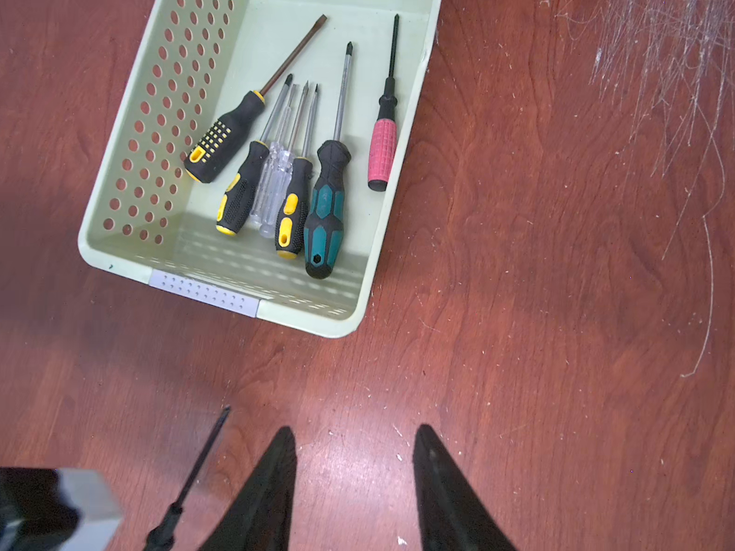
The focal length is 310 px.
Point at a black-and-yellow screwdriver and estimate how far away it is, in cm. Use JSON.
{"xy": [225, 138], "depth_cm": 28.4}
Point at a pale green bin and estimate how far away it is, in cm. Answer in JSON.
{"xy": [215, 43], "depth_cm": 29.8}
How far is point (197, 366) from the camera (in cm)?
28.2
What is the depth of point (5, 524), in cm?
11.0
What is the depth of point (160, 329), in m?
0.29
